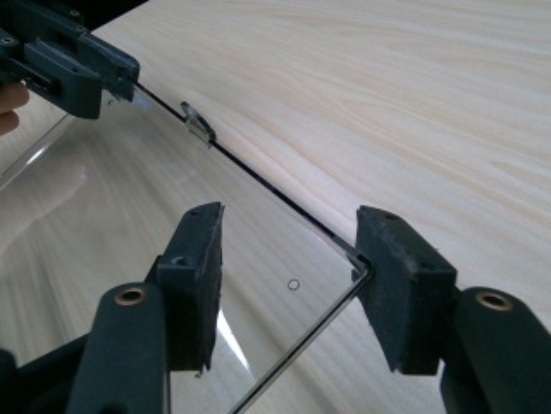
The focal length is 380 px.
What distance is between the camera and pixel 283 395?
142mm

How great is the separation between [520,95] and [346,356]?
17.9 centimetres

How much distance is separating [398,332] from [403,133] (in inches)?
6.51

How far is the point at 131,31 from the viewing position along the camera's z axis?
0.432 metres

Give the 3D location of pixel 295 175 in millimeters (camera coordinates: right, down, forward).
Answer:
(11, -18, 217)

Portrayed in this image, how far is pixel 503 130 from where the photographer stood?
0.204 meters

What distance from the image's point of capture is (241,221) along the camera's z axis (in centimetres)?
20.3

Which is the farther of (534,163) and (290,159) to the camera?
(290,159)

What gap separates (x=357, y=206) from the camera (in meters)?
0.193

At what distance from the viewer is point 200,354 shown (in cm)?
7.0

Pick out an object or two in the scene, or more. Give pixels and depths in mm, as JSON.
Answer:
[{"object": "lid", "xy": [102, 214], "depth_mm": 232}]

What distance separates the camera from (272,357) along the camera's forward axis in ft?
0.499

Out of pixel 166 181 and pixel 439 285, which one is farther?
pixel 166 181

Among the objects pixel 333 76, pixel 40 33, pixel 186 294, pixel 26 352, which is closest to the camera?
pixel 186 294

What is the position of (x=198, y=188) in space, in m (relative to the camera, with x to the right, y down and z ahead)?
(-0.047, -0.011, 0.228)

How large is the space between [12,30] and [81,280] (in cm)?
15.2

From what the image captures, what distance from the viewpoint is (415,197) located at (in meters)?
0.189
